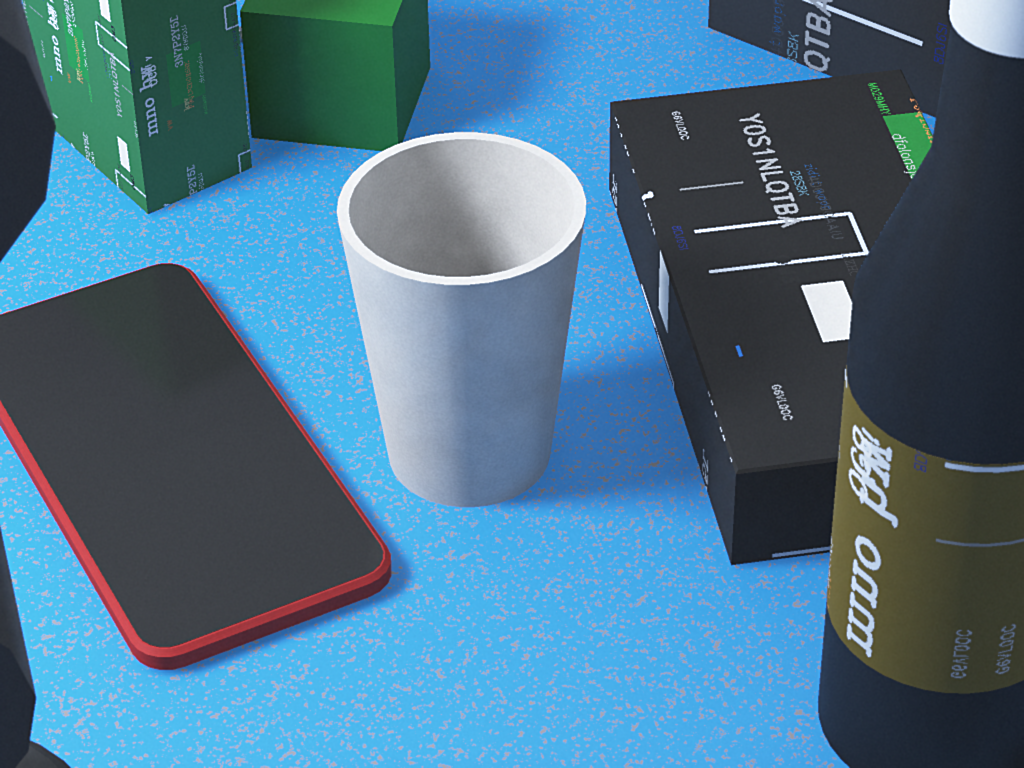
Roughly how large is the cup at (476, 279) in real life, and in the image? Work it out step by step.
Actual span ≈ 10.3 cm
Edges: (445, 134), (522, 492)
Apparent span = √((522 - 445)² + (492 - 134)²) = 366 px
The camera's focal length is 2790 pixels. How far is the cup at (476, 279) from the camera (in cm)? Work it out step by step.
Depth = focal length × actual span / apparent span = 2790 × 10.3 / 366 = 78.5 cm
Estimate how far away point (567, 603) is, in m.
0.753
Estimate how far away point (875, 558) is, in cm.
65.6
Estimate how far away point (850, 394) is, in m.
0.642
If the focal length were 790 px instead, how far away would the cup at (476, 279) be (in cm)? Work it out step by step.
Depth = focal length × actual span / apparent span = 790 × 10.3 / 366 = 22.2 cm
